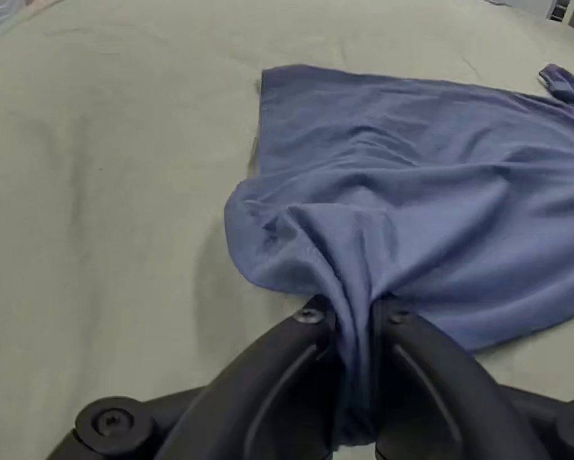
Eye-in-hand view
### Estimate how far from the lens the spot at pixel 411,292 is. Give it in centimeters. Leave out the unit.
14.6

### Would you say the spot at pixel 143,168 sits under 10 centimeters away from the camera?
No.

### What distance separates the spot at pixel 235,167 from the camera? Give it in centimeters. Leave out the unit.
24.4

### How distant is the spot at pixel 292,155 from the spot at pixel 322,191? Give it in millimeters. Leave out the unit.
48

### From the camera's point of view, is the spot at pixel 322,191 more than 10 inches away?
No.

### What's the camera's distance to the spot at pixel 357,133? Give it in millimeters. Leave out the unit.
224

